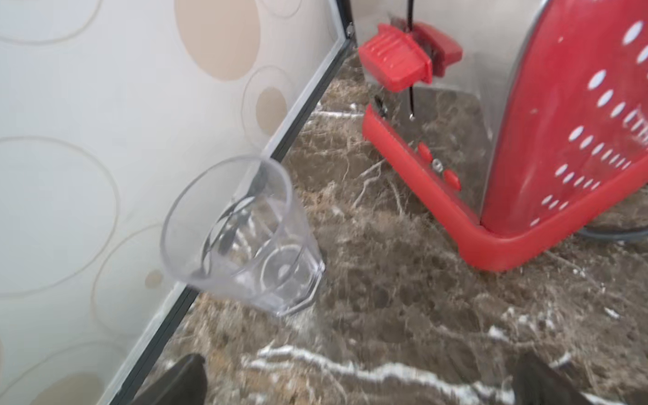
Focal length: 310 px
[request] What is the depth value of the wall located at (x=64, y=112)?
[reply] 24.0 cm or so.
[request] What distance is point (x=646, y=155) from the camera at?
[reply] I'd say 17.3 cm.
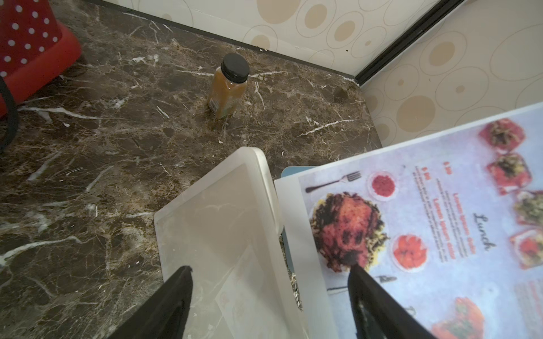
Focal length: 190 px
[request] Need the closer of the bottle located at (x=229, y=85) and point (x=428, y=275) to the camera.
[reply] Should be point (x=428, y=275).
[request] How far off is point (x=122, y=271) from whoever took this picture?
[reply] About 23.5 cm.
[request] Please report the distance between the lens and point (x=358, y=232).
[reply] Depth: 10.2 cm.
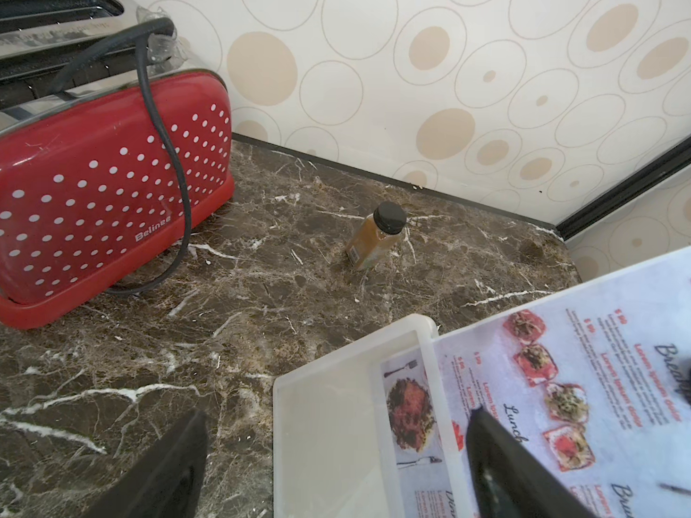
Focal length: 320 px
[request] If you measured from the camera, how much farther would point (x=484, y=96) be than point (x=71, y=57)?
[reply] 29.2 cm.
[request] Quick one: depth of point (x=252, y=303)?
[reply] 39.8 cm, roughly.
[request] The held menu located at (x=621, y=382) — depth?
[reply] Close to 13.7 cm.
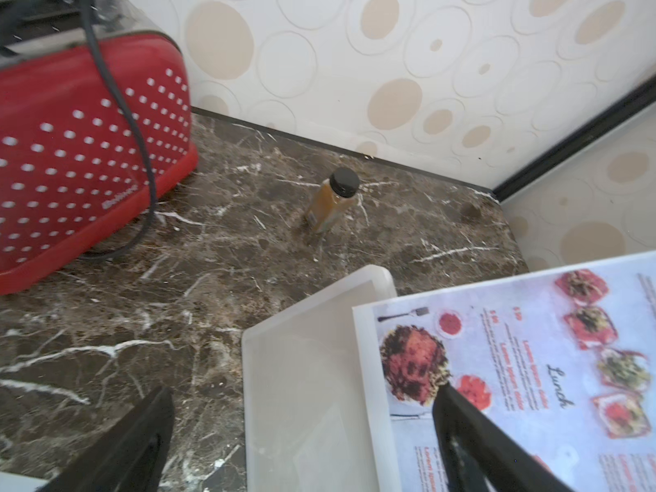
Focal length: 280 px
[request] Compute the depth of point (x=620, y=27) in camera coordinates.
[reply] 49.5 cm, roughly.
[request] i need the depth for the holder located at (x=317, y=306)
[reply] Maybe 24.1 cm.
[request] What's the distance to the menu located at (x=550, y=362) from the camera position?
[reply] The depth is 14.3 cm.
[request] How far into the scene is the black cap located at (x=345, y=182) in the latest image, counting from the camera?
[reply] Roughly 38.5 cm from the viewpoint.
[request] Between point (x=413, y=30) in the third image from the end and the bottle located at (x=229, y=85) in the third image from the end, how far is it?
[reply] Straight line: 62.9 cm.
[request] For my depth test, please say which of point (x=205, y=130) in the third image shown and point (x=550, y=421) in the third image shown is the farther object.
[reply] That would be point (x=205, y=130) in the third image shown.
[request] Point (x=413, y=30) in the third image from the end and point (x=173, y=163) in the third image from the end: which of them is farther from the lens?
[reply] The farther one is point (x=413, y=30) in the third image from the end.
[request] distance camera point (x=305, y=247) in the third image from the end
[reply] Around 10.9 cm.
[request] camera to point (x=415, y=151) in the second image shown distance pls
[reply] 10.1 cm from the camera.
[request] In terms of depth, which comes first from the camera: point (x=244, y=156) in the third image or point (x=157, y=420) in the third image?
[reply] Should be point (x=157, y=420) in the third image.
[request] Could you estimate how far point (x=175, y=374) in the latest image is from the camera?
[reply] I'd estimate 29.0 cm.
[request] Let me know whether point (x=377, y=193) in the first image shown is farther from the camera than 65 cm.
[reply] No.
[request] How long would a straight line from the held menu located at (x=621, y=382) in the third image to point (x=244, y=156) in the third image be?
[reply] Straight line: 50.5 cm.
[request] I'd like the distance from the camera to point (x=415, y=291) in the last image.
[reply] Close to 50.0 cm.
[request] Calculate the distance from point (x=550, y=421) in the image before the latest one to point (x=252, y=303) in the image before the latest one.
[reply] ~32.7 cm
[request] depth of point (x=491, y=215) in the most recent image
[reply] It's about 71.8 cm away.
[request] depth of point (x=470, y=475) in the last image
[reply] About 8.4 cm.
